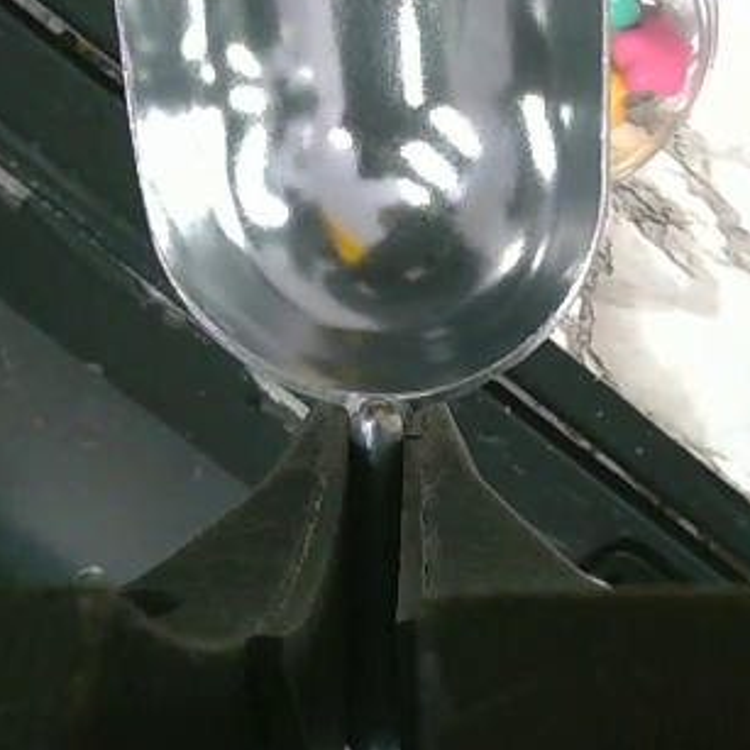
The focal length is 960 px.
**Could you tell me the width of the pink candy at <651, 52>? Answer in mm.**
21

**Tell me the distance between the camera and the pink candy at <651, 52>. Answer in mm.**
285

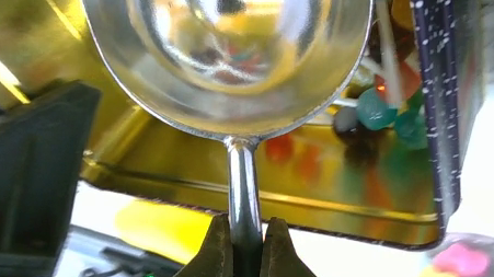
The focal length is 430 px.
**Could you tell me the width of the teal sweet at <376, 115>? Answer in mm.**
13

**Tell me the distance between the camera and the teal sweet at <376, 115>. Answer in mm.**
136

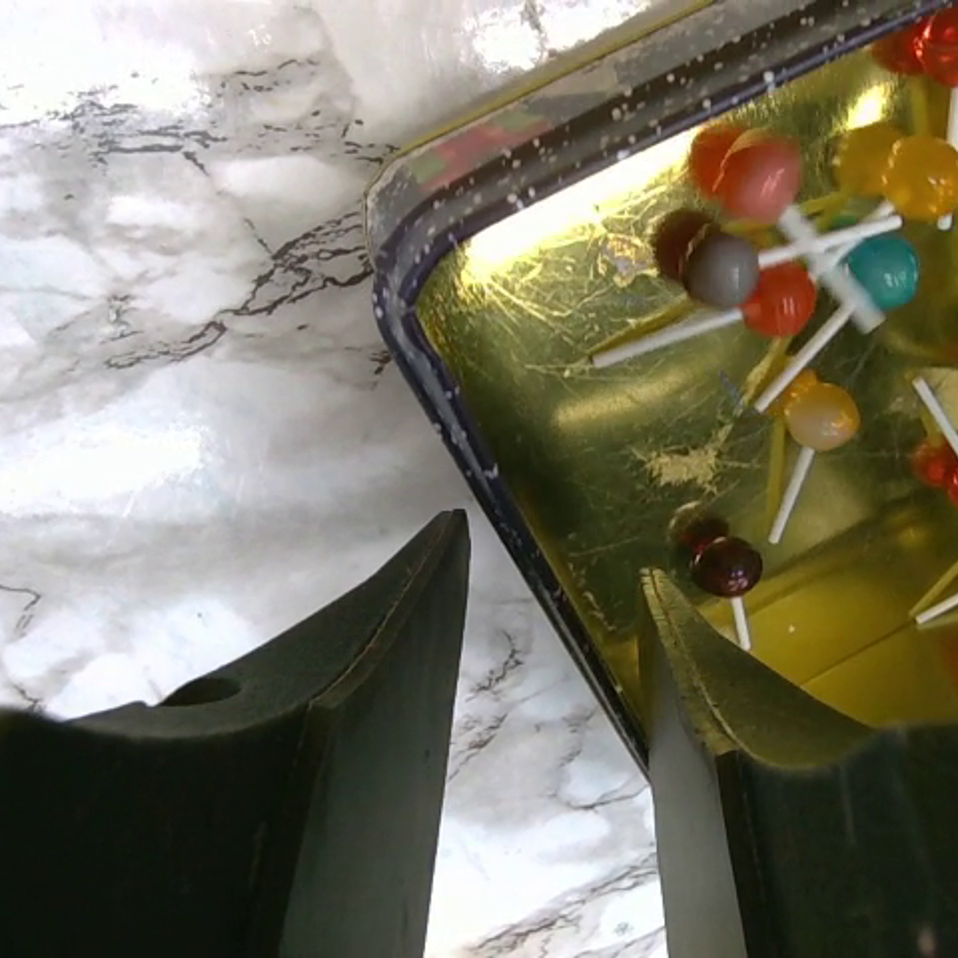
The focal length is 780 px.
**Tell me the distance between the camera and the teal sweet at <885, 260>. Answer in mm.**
155

